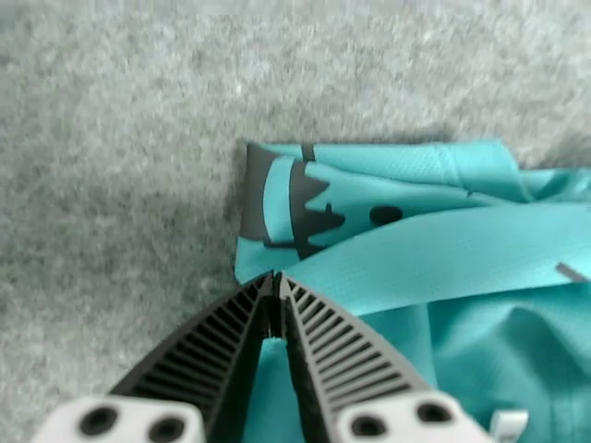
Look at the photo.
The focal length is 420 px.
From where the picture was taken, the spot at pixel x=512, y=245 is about 4.9 inches away.
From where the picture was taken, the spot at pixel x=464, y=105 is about 6.4 inches away.
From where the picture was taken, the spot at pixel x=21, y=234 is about 6.0 inches away.
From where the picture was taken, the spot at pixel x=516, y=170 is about 5.7 inches away.
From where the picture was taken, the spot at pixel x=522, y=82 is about 6.4 inches away.
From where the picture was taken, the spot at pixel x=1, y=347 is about 5.9 inches away.
